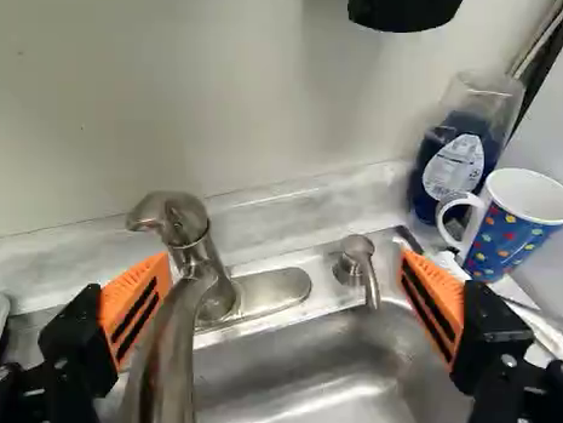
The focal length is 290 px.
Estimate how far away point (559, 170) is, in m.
0.326
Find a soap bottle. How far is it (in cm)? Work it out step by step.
Pixel: (459, 150)
Edge pixels: (425, 222), (496, 74)
Span in the image = √((496 - 425)² + (222 - 74)²) = 164 px
Real span ≈ 21.3 cm
Depth = focal length × real span / span in the image = 290 × 21.3 / 164 = 37.7 cm
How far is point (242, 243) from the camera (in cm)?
43.4
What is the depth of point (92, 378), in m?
0.110
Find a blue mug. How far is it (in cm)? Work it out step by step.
Pixel: (521, 207)
Edge pixels: (485, 184), (532, 252)
Span in the image = √((532 - 485)² + (252 - 184)²) = 83 px
Real span ≈ 9.3 cm
Depth = focal length × real span / span in the image = 290 × 9.3 / 83 = 32.5 cm
